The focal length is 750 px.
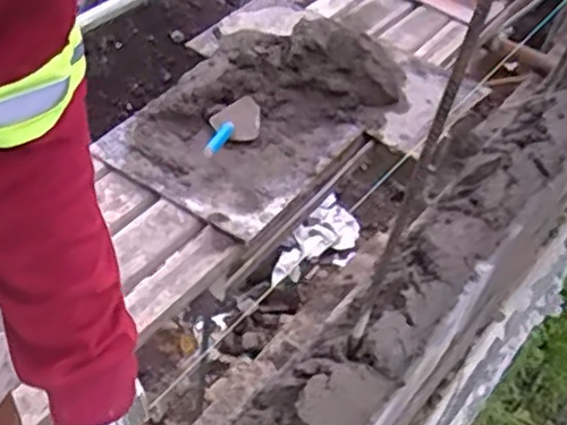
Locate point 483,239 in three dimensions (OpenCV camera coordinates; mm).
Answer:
(286, 39, 1130)

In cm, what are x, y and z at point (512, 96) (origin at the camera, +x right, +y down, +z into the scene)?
(63.3, -32.5, 219.0)

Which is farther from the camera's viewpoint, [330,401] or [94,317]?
[330,401]

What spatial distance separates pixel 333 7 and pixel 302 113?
60.9cm

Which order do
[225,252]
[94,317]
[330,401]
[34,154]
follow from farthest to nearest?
[225,252] → [330,401] → [94,317] → [34,154]

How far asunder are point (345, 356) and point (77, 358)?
1.684 feet

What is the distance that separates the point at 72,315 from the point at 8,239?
0.212 ft

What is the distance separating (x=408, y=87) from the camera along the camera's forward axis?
1.970 meters

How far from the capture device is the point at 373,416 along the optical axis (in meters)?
0.944

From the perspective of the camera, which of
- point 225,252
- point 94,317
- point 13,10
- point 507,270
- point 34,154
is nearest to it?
point 13,10

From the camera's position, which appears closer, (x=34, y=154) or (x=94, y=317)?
(x=34, y=154)

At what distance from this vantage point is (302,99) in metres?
1.816

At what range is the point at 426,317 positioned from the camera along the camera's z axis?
1013 mm

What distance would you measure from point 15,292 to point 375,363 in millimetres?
557

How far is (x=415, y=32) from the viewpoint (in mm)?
2274

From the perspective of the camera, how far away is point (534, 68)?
2.199 metres

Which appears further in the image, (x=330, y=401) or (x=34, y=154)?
(x=330, y=401)

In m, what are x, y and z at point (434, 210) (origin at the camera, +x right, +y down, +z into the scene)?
(0.229, -0.004, 1.189)

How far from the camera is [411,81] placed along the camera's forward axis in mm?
1991

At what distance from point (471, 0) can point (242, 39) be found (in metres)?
0.731

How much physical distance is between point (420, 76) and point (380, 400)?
1.236m

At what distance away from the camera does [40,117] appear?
415mm

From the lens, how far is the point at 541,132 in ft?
4.166
